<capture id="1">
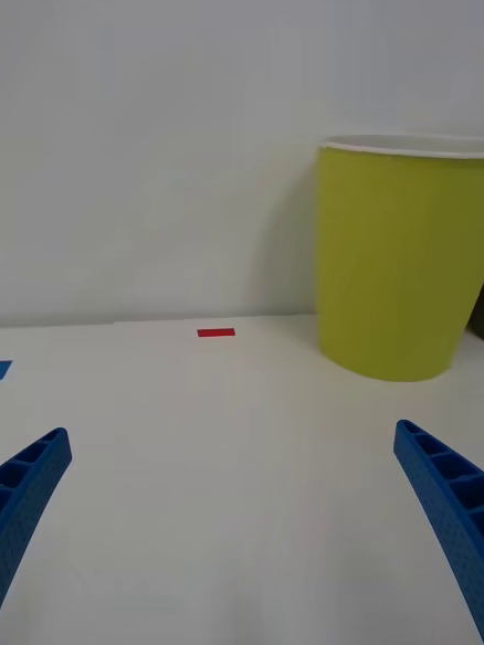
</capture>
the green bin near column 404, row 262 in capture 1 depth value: 391 millimetres
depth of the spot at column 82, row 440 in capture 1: 370 millimetres
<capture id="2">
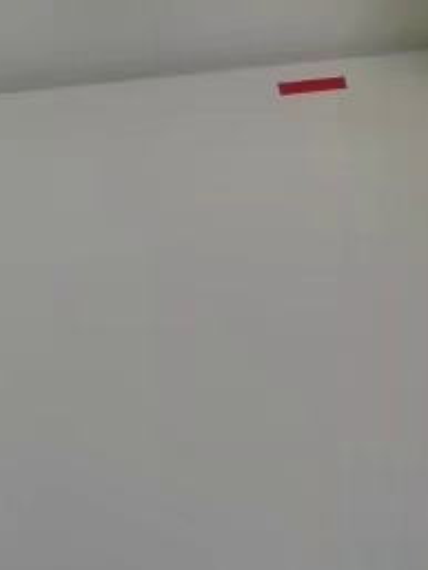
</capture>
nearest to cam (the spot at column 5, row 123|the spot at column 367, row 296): the spot at column 367, row 296
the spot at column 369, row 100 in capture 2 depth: 547 millimetres
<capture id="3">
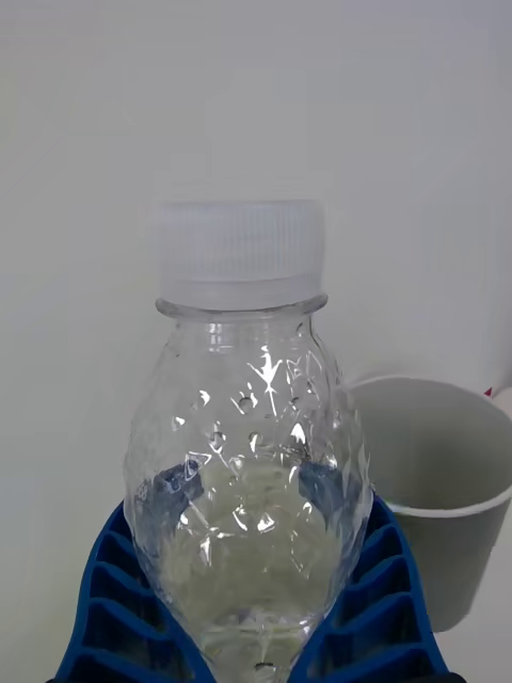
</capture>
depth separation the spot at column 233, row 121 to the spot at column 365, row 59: 54 millimetres
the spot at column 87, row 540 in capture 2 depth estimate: 319 millimetres
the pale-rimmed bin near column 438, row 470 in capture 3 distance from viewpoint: 510 millimetres
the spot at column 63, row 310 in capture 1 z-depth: 555 millimetres
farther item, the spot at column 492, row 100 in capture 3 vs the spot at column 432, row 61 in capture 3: the spot at column 492, row 100 in capture 3
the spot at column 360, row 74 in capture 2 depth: 578 millimetres
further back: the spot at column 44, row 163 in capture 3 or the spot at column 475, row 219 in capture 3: the spot at column 475, row 219 in capture 3
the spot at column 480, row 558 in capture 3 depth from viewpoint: 410 millimetres
